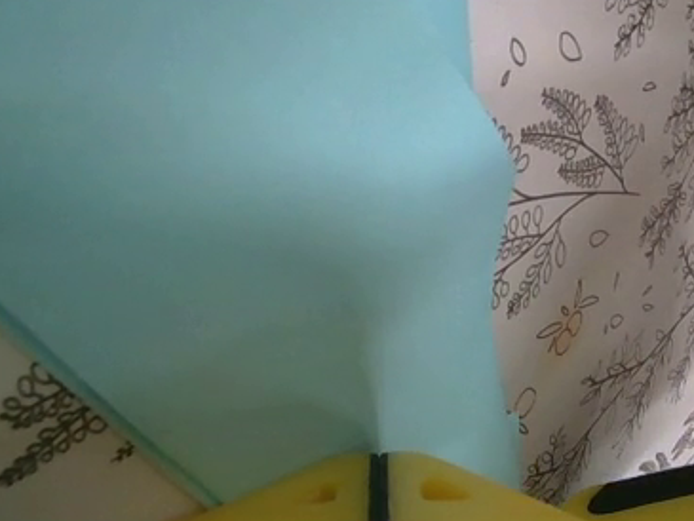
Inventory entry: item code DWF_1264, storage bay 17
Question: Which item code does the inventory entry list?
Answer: DWF_1264

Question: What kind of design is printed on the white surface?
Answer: Leafy branches with small oval shapes

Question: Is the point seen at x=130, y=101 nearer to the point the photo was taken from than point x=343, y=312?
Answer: Yep.

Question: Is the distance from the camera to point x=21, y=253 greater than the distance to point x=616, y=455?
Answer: Nope.

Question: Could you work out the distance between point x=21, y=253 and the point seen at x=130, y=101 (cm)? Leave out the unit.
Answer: 1.4

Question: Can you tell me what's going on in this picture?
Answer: Yellow gripper fingers are at the bottom edge, right up against a smooth, light blue sheet-like item that lies on a white surface with a printed design.

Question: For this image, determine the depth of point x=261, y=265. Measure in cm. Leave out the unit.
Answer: 7.1

